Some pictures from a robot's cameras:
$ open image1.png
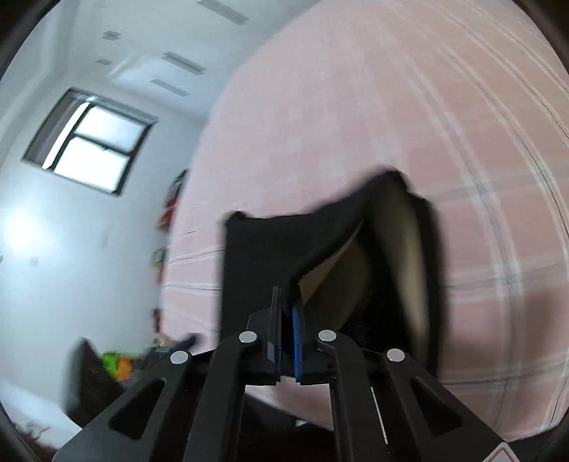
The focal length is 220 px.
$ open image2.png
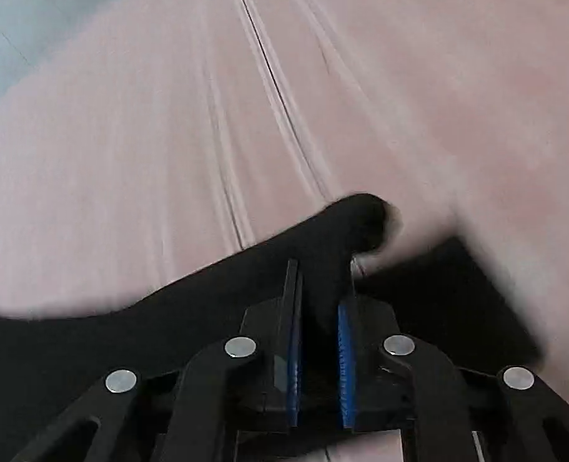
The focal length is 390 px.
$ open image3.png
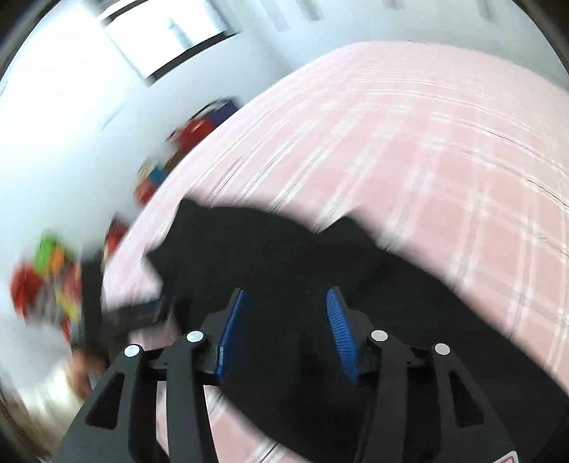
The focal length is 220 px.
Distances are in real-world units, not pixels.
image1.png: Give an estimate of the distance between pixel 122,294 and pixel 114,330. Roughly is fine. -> Estimated: 0.4m.
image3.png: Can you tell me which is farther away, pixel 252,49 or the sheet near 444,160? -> Pixel 252,49 is the farther one.
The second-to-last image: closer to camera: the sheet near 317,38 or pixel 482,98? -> Pixel 482,98 is closer to the camera.
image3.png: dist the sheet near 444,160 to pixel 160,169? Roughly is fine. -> Roughly 1.7m in a straight line.
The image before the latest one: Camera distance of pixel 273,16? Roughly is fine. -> It's roughly 0.5m from the lens.
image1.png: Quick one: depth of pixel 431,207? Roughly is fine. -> The depth is 0.2m.
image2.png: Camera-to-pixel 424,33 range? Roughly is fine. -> Pixel 424,33 sits about 0.3m away.
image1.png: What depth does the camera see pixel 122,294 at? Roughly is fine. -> It's 1.7m away.
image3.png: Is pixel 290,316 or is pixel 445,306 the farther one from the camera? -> It would be pixel 290,316.
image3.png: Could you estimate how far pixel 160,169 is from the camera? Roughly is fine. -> About 1.4m from the camera.
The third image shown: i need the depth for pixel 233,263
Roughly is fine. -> The depth is 0.3m.
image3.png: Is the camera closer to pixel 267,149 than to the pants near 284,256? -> no
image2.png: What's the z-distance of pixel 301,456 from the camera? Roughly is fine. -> I'd say 0.2m.
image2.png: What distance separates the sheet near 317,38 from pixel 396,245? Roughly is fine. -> Around 0.3m.
